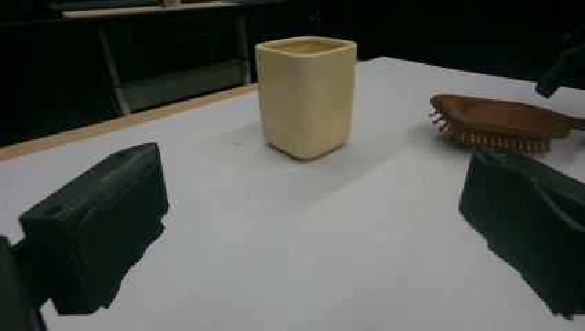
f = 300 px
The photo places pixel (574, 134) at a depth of 353 millimetres.
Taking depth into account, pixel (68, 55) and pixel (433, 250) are 1651 millimetres apart.
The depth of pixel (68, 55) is 1319 millimetres.
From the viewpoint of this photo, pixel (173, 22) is 1061 millimetres away.
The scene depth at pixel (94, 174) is 68 millimetres.
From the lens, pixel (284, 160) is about 319 millimetres away.
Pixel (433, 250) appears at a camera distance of 211 millimetres.
